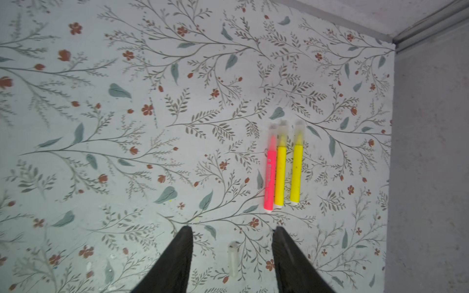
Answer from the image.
The left/right gap between the gripper fingers and the pink-red pen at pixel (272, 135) measures 7.4 cm right.
